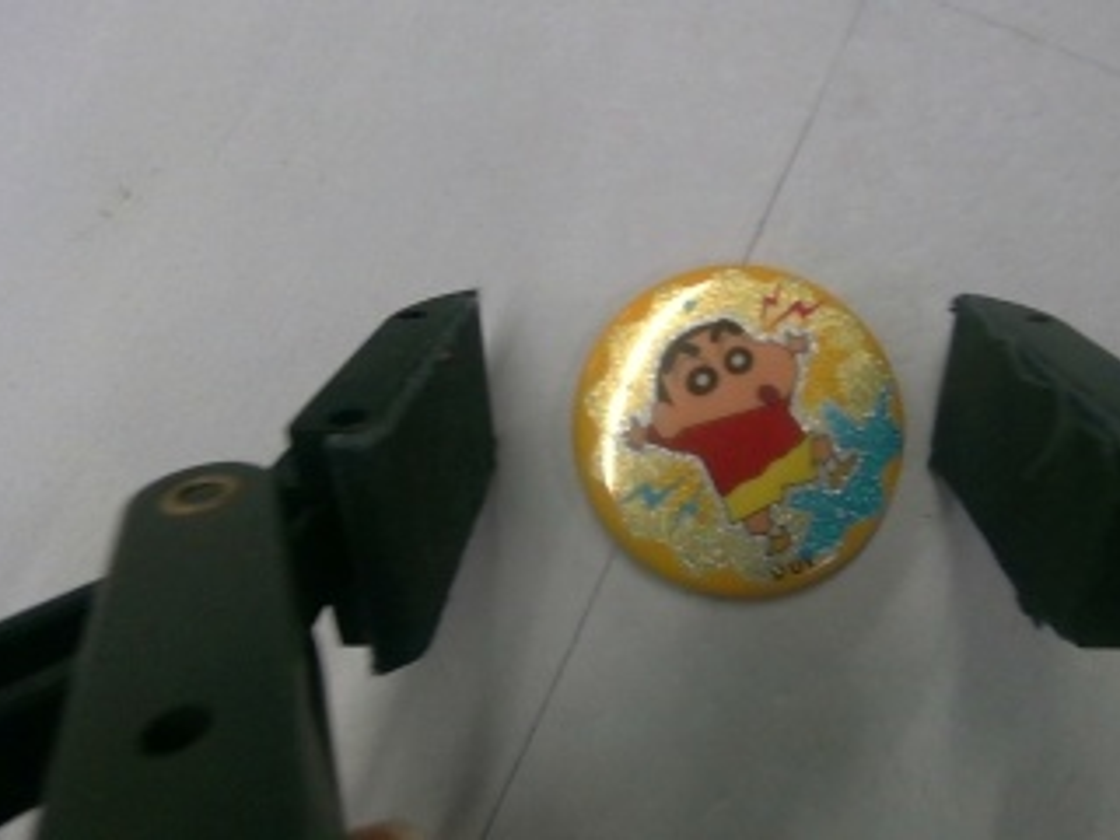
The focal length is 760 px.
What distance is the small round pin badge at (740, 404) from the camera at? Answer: 99 millimeters or so.
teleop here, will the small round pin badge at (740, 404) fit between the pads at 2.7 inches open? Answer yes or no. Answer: Yes.
